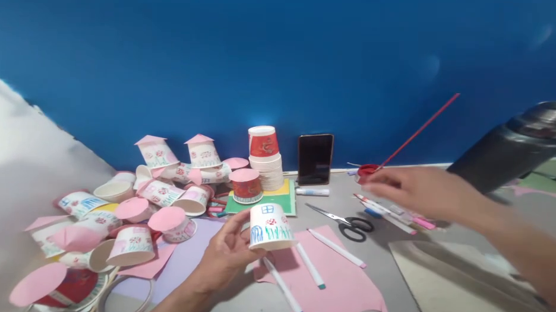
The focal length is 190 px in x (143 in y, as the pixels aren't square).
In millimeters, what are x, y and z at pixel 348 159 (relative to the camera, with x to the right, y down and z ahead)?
(193, 15, 550)

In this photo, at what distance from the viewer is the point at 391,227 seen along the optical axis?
36.3 cm

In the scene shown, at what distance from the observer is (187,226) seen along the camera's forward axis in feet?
1.10

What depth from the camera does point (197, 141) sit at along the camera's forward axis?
390mm

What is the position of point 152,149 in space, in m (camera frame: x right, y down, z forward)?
(-0.253, -0.017, 0.369)

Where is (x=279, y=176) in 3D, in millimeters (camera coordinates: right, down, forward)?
(4, 65, 446)

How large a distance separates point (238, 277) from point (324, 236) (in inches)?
7.22

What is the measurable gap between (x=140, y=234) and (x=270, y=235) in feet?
0.86

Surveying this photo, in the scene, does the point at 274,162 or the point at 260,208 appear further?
the point at 274,162

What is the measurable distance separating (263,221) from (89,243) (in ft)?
1.00

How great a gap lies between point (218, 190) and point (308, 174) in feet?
0.83

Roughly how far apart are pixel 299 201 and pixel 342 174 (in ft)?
0.53

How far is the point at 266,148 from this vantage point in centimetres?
39.2

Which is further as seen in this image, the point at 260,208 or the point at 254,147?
the point at 254,147

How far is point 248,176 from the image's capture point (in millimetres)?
387

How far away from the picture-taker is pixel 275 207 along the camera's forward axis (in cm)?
27.1

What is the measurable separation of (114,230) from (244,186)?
27.1cm

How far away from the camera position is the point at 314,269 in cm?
28.4

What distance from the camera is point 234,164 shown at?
0.44 meters

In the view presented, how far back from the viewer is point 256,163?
0.41 meters
